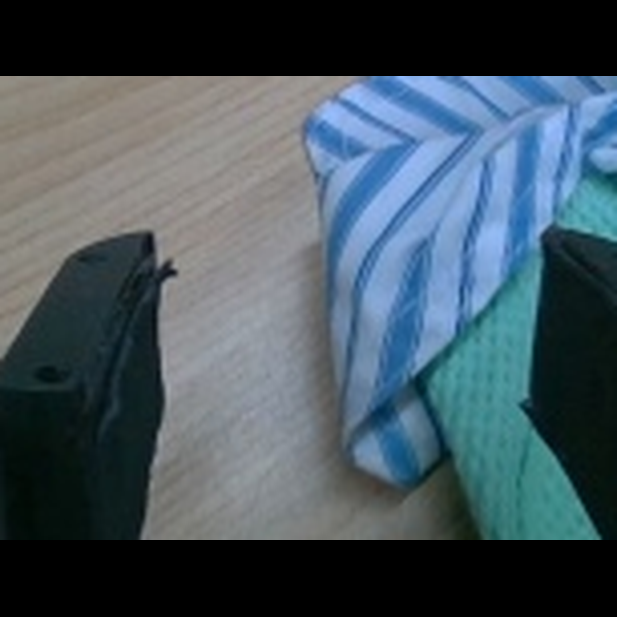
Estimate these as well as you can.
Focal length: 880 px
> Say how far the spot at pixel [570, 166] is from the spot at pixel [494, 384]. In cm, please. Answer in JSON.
{"value_cm": 3.6}
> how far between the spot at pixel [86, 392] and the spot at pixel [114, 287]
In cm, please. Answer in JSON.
{"value_cm": 1.8}
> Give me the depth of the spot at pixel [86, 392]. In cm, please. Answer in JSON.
{"value_cm": 7.3}
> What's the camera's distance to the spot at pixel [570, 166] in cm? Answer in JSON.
{"value_cm": 12.6}
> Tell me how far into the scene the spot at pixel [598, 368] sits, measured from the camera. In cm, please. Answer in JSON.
{"value_cm": 8.5}
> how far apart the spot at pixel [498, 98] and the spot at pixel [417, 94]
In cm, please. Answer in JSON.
{"value_cm": 1.4}
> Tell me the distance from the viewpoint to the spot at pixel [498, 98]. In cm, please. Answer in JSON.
{"value_cm": 15.6}
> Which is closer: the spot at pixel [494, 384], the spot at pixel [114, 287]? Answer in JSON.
{"value": "spot at pixel [114, 287]"}
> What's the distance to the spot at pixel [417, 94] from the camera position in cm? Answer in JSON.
{"value_cm": 15.5}
